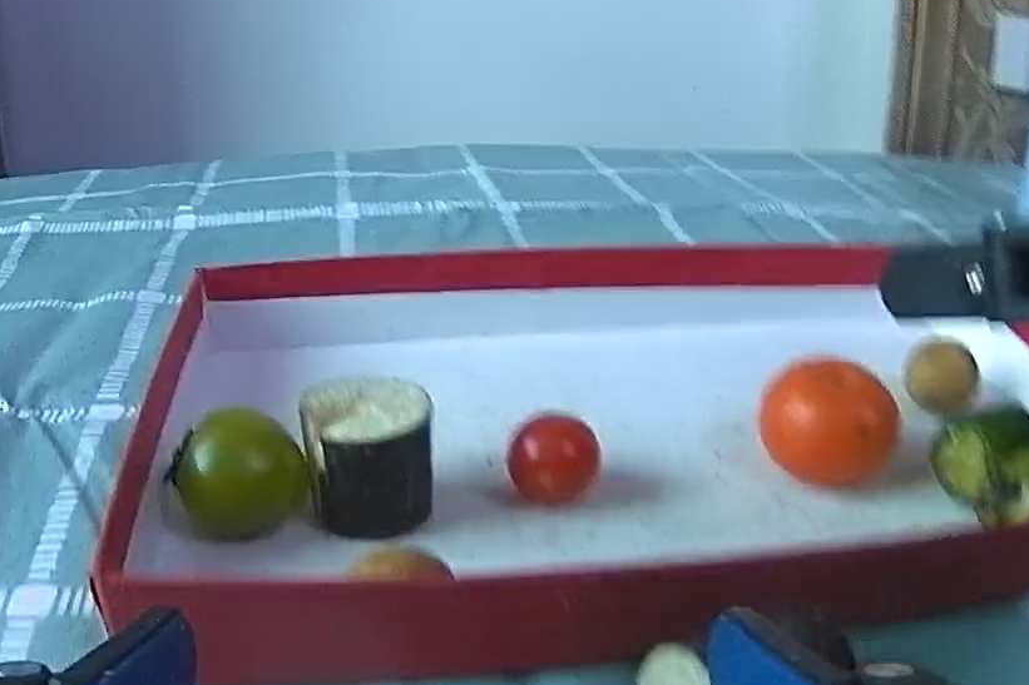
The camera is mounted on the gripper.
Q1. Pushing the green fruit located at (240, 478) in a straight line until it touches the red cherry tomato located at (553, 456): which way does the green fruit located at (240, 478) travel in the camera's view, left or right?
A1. Right.

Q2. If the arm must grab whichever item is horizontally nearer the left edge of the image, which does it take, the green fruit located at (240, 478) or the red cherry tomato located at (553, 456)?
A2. The green fruit.

